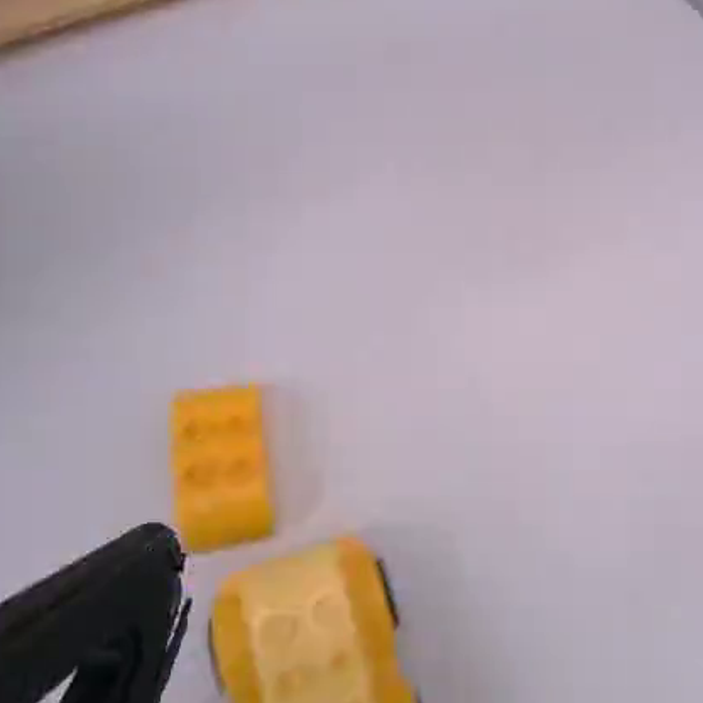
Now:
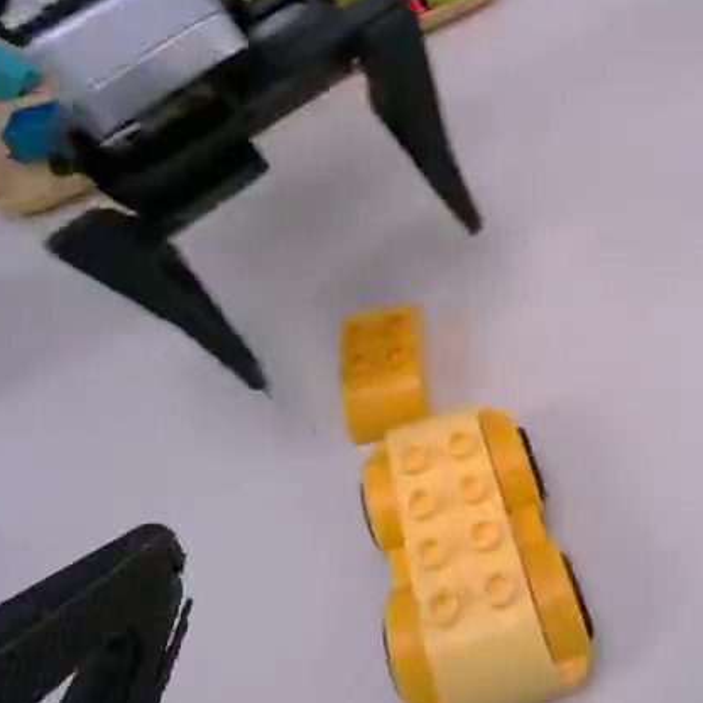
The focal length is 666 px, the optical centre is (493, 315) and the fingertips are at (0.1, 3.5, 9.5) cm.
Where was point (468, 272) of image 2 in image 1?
[307, 330]
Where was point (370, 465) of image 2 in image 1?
[220, 603]
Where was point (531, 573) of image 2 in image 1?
out of view
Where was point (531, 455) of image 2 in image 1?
[389, 593]
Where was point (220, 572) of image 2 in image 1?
out of view
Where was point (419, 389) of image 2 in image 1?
[265, 501]
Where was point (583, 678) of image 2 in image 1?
out of view
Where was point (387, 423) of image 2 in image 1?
[228, 534]
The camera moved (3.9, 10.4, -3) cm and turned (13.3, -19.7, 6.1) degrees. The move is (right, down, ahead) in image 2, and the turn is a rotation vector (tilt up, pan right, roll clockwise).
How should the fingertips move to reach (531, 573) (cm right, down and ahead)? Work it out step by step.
In image 1: out of view, so can't triangulate
Estimated depth ≈ 19.0 cm
Right of the camera = (x − centre x) × depth / focal length = (531 − 493) × 19.0 / 666 = 1.1 cm
Down from the camera = (y − centre y) × depth / focal length = (573 − 315) × 19.0 / 666 = 7.4 cm
From the fingertips = (right, down, depth) − fingertips = (1.1, 7.4, 19.0) − (0.1, 3.5, 9.5) = (1.0, 3.9, 9.5) cm
Between the fingers? no
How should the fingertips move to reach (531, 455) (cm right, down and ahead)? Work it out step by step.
In image 1: (389, 593)
Lens distortion: small
With the camera's turn undone = (389, 593) rotated by (-13.3, 19.7, -6.1) degrees = (667, 803)
Shift in y = 803 − 455 = 348 px
Pixels from centre = 803 − 315 = 488 px
Depth = (focal length × move down − pixels from centre × move ahead) / shift = (666 × 10.4 − 488 × (-3)) / 348 = (6926.4 − (-1464)) / 348 = 8390.4 / 348 = 24.1 cm
Right of the camera = (x − centre x) × depth / focal length = (531 − 493) × 24.1 / 666 = 1.4 cm
Down from the camera = (y − centre y) × depth / focal length = (455 − 315) × 24.1 / 666 = 5.1 cm
From the fingertips = (right, down, depth) − fingertips = (1.4, 5.1, 24.1) − (0.1, 3.5, 9.5) = (1.3, 1.6, 14.6) cm
Between the fingers? no
